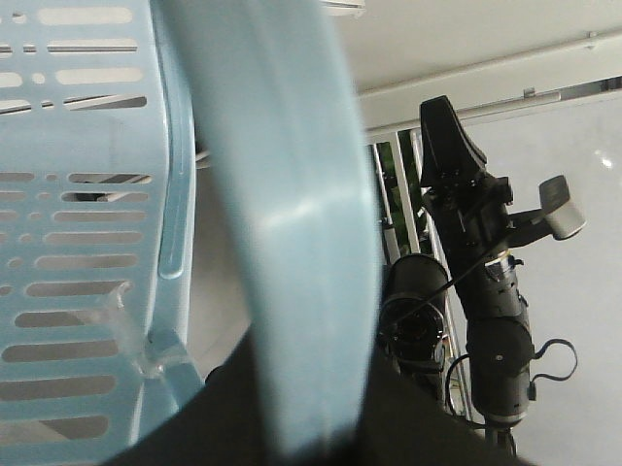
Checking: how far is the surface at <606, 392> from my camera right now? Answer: 119.7 cm
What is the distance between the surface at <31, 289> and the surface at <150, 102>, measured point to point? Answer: 13.2 cm
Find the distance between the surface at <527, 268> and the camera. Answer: 116.9 cm
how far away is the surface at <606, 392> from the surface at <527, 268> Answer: 37.9 cm
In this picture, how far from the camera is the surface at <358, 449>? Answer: 6.8 cm
